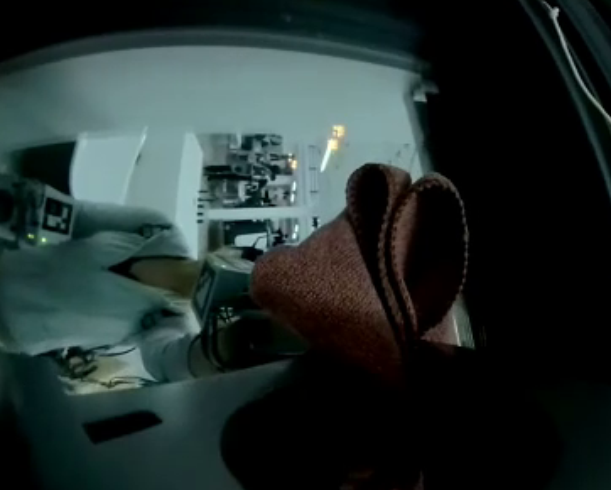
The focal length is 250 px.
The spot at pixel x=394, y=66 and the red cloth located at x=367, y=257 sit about 0.346 metres from each other.
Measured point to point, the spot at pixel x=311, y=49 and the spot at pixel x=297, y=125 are 0.221 metres apart.
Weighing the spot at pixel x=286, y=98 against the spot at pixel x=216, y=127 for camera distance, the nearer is the spot at pixel x=286, y=98.
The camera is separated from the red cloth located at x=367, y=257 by 0.099 metres.
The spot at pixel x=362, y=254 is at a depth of 0.100 metres.
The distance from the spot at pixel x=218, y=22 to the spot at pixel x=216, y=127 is 0.280 metres.
